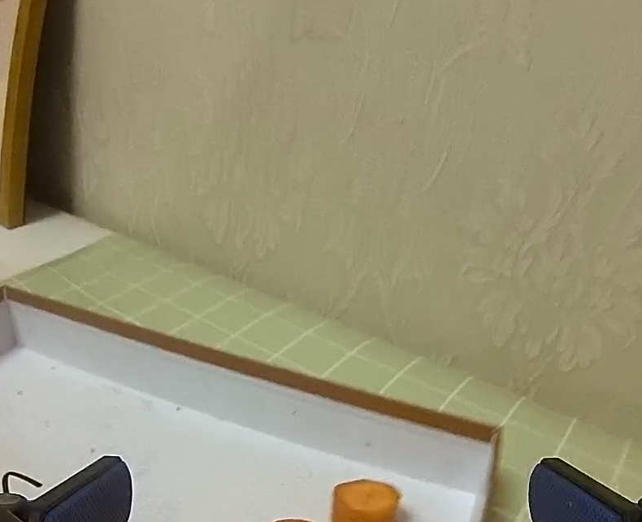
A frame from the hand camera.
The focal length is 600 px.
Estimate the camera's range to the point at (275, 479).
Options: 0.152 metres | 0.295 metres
0.295 metres
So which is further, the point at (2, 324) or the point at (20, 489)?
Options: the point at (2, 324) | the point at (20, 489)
the point at (2, 324)
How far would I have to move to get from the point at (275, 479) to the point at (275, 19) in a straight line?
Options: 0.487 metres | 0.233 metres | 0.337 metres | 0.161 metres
0.337 metres
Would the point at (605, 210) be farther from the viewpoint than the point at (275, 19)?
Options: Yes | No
No
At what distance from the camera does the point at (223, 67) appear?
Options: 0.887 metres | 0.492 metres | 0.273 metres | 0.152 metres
0.492 metres
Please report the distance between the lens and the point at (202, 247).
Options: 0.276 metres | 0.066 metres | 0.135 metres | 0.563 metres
0.563 metres
